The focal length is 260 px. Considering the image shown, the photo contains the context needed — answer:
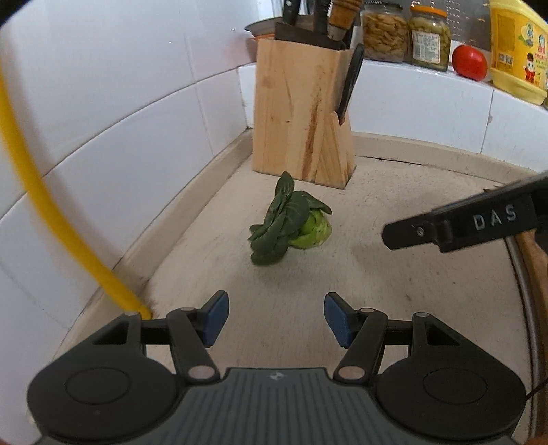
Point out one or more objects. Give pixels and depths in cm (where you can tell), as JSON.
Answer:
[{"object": "wooden knife block", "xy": [301, 113], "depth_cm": 30.0}, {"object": "beige countertop", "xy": [394, 284], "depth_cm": 23.1}, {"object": "yellow pipe", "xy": [38, 205]}, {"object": "whole tomato", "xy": [470, 62]}, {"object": "yellow bottle", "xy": [517, 48]}]

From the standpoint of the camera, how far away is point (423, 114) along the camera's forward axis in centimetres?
33.5

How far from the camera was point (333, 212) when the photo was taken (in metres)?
0.319

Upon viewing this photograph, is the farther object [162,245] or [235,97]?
[235,97]

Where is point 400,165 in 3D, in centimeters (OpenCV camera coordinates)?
(21.2, -12.3, 38.7)

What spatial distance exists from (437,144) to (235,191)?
1.153 feet

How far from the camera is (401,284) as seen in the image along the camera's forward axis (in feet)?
0.754

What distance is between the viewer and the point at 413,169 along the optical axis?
0.377 m

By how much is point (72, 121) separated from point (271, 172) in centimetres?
29.7

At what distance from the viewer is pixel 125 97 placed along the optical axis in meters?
0.205

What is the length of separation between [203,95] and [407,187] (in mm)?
332

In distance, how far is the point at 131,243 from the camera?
0.258 metres

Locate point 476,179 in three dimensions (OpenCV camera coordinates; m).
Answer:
(0.355, -0.103, 0.341)

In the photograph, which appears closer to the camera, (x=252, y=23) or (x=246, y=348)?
(x=246, y=348)

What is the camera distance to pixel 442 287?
0.218m

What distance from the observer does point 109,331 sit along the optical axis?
7.4 centimetres

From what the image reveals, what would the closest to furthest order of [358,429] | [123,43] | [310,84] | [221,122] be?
[358,429]
[123,43]
[310,84]
[221,122]

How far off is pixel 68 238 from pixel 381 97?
0.454 m
